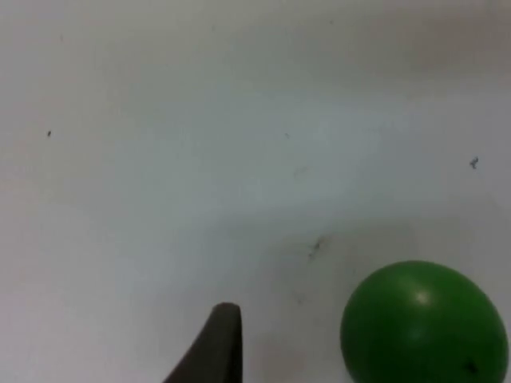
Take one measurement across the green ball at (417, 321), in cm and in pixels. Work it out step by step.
Physical size ~ 4.1 cm
Edges: (342, 321), (502, 321)
Size in the image = 502 - 342 = 160 px
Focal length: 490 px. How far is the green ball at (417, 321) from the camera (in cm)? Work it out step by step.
Distance = focal length * physical size / size in the image = 490 * 4.1 / 160 = 12.6 cm
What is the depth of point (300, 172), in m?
0.159
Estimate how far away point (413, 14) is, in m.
0.166
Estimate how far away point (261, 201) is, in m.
0.156
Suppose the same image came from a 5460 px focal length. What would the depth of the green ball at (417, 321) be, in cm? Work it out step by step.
Distance = focal length * physical size / size in the image = 5460 * 4.1 / 160 = 139.9 cm
